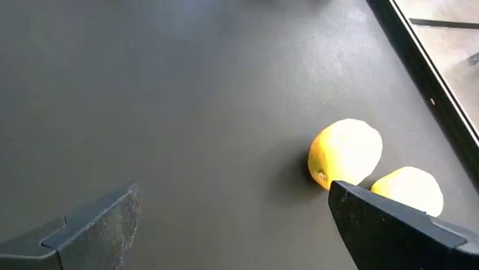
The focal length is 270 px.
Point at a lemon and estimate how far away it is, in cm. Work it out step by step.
Position in the image: (347, 146)
Opposite edges: (317, 181), (371, 127)
Span in the image = √((371 - 317)² + (181 - 127)²) = 76 px
Physical span ≈ 6.5 cm
Depth = focal length · physical span / span in the image = 270 · 6.5 / 76 = 23.1 cm
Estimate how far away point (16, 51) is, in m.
0.22
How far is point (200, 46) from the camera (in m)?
0.28
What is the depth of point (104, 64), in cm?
23.7
